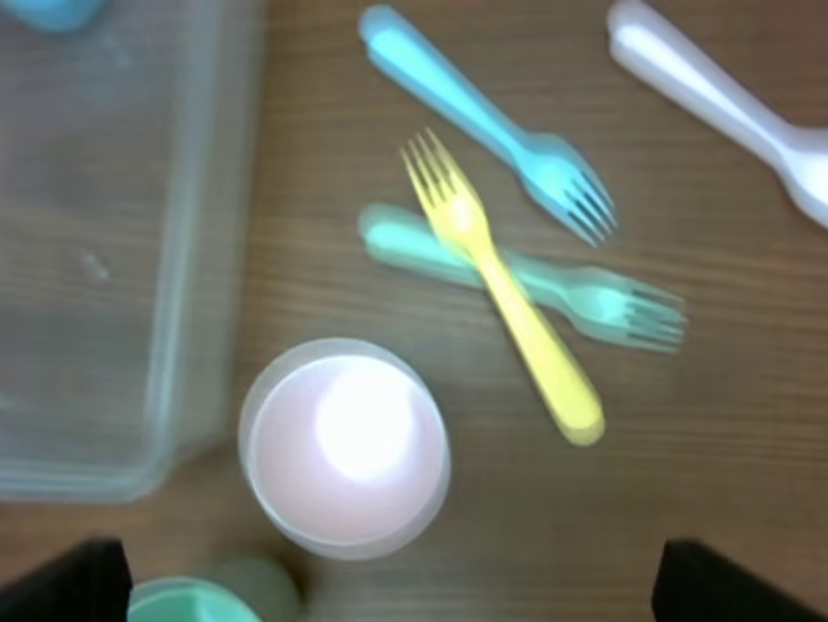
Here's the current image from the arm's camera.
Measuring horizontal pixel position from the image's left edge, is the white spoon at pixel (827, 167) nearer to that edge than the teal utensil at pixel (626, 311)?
no
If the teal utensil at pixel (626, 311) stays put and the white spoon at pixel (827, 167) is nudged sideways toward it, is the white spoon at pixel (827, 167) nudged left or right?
left
